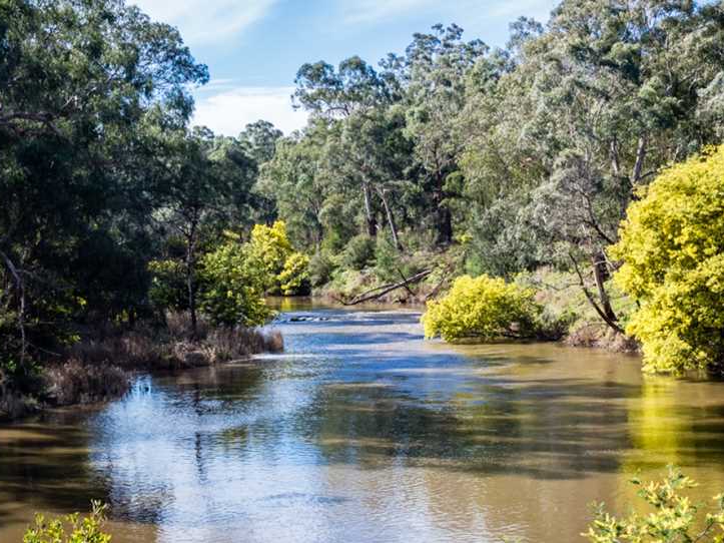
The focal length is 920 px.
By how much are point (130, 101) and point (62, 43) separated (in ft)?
11.5

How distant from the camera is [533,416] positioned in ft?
74.7

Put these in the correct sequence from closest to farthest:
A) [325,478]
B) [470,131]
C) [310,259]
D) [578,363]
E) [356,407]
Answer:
1. [325,478]
2. [356,407]
3. [578,363]
4. [470,131]
5. [310,259]

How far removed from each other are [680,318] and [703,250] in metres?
2.04

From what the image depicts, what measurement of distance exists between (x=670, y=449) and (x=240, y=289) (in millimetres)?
22434

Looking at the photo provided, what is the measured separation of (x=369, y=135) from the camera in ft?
230

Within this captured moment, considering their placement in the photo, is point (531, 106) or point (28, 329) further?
point (531, 106)

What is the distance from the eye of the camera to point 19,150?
23.7m

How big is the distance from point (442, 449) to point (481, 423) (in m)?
2.95

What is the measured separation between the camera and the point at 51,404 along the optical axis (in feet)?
82.3

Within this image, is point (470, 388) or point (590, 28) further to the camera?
point (590, 28)

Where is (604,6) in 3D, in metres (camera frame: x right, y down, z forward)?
(11.30, -12.35, 42.58)

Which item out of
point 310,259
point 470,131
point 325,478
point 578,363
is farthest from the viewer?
point 310,259

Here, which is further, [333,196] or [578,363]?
[333,196]

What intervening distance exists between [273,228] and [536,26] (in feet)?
93.0

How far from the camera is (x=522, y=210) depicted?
3559 cm

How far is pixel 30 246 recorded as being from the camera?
2614 cm

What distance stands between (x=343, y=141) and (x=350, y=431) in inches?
2001

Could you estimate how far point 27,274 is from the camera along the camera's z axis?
77.6 feet

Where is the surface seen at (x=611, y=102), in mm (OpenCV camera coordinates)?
(10206, -6906, 37374)

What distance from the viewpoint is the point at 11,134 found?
24400 millimetres

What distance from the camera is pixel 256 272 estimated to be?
3836 cm

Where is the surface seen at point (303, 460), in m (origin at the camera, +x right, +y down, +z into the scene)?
(-1.17, 3.81, 18.55)
